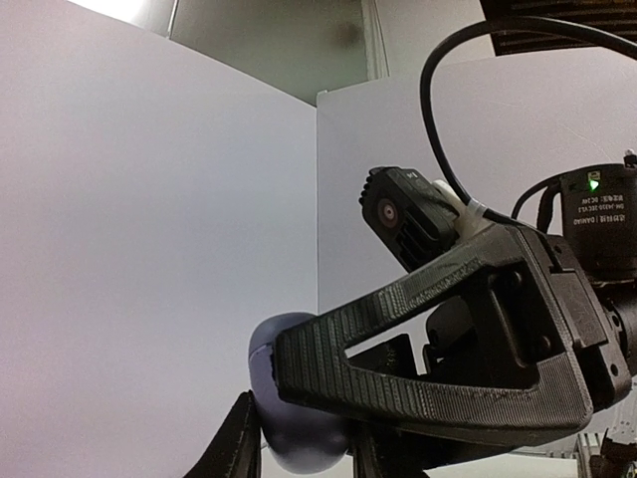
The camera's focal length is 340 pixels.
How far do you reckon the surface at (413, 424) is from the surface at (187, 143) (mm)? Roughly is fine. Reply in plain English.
Approximately 652 mm.
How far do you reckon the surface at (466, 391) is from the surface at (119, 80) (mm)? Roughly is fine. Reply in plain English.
Approximately 645 mm.
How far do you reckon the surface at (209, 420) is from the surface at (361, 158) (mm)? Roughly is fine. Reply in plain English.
Approximately 751 mm.
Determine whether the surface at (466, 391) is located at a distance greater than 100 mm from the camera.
No.
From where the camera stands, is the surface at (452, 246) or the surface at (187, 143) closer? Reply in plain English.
The surface at (452, 246), I think.
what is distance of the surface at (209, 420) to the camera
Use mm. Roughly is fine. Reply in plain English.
About 626 mm.
